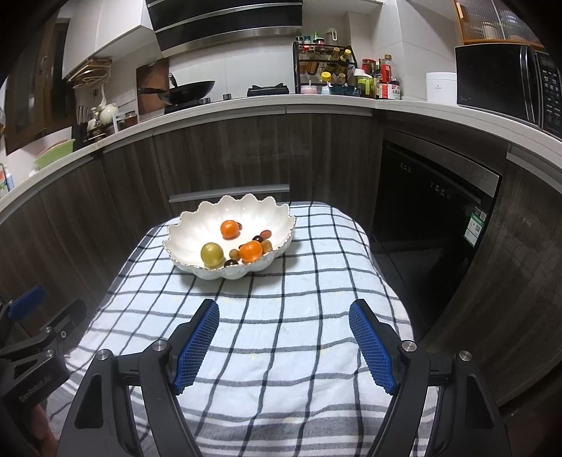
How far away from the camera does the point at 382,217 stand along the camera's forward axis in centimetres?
87.7

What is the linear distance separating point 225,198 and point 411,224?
60.3cm

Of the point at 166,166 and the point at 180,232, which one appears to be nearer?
the point at 180,232

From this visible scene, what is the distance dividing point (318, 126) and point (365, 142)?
21.5 centimetres

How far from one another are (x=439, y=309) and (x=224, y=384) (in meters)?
0.595

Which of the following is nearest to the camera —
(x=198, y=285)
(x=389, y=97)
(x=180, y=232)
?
(x=198, y=285)

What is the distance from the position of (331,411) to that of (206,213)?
0.504 meters

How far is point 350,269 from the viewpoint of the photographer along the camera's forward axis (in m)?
0.390

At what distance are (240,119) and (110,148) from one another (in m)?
0.694

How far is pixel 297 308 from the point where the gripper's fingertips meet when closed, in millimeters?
220

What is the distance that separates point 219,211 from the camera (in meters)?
0.545

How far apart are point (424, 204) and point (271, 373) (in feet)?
2.005

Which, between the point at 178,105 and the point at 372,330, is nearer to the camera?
the point at 372,330

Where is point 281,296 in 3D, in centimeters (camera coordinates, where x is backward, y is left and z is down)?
(-36.0, 0.4, 9.1)

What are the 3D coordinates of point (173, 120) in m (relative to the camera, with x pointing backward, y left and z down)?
(-0.704, 0.454, -0.505)

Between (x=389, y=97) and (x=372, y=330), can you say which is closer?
(x=372, y=330)

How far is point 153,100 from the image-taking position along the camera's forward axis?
3.423 ft

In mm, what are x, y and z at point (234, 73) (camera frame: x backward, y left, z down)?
(-1026, 305, -1057)

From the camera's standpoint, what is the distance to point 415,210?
2.008 feet

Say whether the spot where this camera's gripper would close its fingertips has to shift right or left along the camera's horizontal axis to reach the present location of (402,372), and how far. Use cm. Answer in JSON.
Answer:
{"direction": "right", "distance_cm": 4.3}

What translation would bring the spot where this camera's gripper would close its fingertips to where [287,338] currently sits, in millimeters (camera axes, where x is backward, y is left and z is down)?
(-160, -4, 101)

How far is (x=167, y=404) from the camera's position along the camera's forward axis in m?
0.045

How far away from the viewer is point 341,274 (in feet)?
1.262

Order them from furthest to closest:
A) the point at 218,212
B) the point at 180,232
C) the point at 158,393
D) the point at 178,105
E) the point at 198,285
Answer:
the point at 178,105
the point at 218,212
the point at 180,232
the point at 198,285
the point at 158,393

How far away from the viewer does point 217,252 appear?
0.410 metres

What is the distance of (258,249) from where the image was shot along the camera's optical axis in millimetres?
414

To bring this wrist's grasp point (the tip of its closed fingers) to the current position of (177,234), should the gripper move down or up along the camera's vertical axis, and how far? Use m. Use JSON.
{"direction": "up", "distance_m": 0.057}
